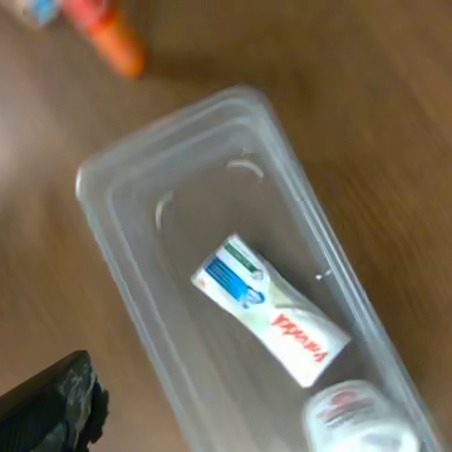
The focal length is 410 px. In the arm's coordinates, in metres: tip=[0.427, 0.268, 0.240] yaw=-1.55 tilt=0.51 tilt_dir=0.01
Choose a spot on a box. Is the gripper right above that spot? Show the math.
Box: pixel (270, 308)
Where the gripper would land: (259, 294)
Gap right in the picture ≈ 0.008 m
Gap up in the picture ≈ -0.010 m
Picture right, in the arm's axes = (cos(yaw), sin(yaw)) = (cos(-1.55), sin(-1.55)) = (0.021, -1.000)
Picture up, in the arm's axes = (-sin(yaw), cos(yaw)) = (1.000, 0.021)
Move = gap right × picture right + gap up × picture up = 0.008 × (0.021, -1.000) + (-0.010) × (1.000, 0.021) = (-0.010, -0.008) m
New position = tip + move = (0.427, 0.268) + (-0.010, -0.008) = (0.417, 0.260) m
Distance to move = √((-0.010)² + (-0.008)²) = 0.013 m
Lined up (within 0.02 m)? 0.013 < 0.02, so yes
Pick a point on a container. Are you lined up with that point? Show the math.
Container: pixel (101, 188)
Where the gripper would land: (259, 294)
Gap right in the picture ≈ -0.137 m
Gap up in the picture ≈ 0.085 m
Picture right, in the arm's axes = (cos(yaw), sin(yaw)) = (cos(-1.55), sin(-1.55)) = (0.021, -1.000)
Picture up, in the arm's axes = (-sin(yaw), cos(yaw)) = (1.000, 0.021)
Move = gap right × picture right + gap up × picture up = -0.137 × (0.021, -1.000) + 0.085 × (1.000, 0.021) = (0.082, 0.139) m
New position = tip + move = (0.427, 0.268) + (0.082, 0.139) = (0.509, 0.407) m
Distance to move = √(0.082² + 0.139²) = 0.161 m
Lined up (within 0.02 m)? 0.161 ≥ 0.02, so no
